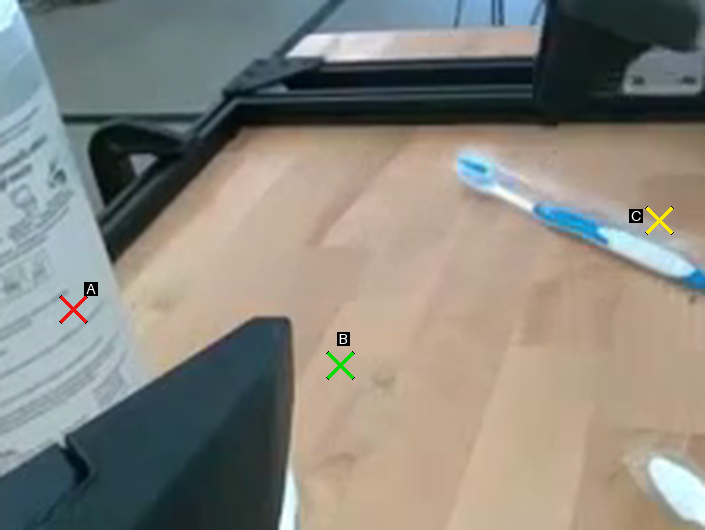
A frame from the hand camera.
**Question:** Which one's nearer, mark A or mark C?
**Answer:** Mark A

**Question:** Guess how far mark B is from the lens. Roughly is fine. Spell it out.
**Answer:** Four hundred ninety millimetres

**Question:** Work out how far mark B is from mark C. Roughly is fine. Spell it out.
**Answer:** One hundred ninety-two millimetres

